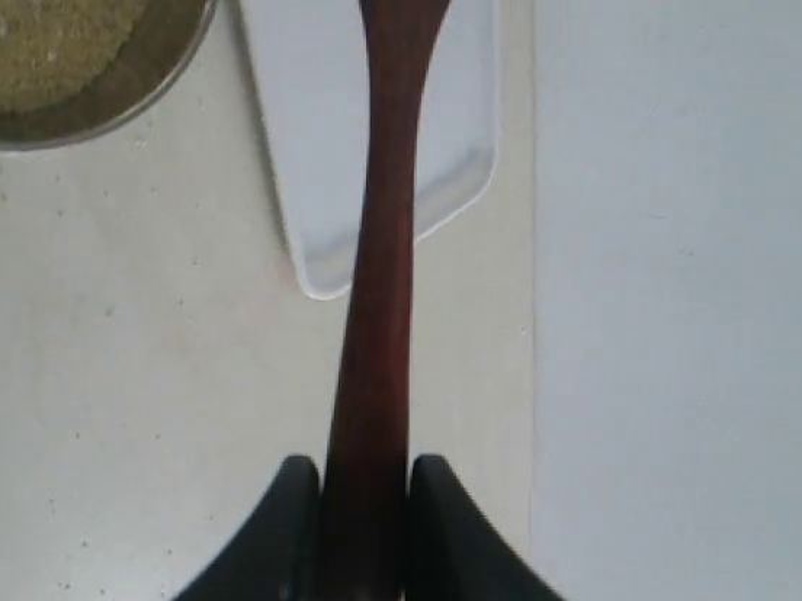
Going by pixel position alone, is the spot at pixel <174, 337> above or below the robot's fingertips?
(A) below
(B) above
B
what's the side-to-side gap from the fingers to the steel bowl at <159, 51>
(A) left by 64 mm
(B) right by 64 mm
A
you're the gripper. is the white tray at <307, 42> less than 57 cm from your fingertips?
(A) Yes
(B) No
A
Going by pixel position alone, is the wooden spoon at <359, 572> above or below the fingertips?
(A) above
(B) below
B
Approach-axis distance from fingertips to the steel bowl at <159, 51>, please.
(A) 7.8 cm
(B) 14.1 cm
B
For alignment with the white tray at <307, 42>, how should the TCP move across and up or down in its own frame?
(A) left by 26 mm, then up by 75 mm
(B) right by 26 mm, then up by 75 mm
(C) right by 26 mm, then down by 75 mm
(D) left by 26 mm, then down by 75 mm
A
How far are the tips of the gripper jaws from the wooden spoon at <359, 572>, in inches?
0.7 in
